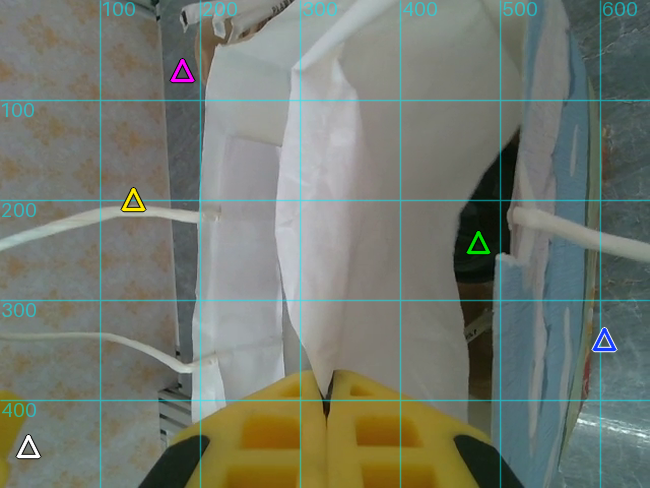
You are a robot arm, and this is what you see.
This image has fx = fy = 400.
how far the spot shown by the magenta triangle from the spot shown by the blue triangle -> As the crow flies, the spot shown by the magenta triangle to the spot shown by the blue triangle is 0.663 m.
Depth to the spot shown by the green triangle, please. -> The depth of the spot shown by the green triangle is 0.223 m.
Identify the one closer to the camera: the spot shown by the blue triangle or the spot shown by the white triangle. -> In the depth comparison of the spot shown by the blue triangle and the spot shown by the white triangle, the closer one is the spot shown by the blue triangle.
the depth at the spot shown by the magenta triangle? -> The spot shown by the magenta triangle has a depth from the camera of 0.640 m.
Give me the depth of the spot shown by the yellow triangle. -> The camera sees the spot shown by the yellow triangle at a depth of 0.714 m.
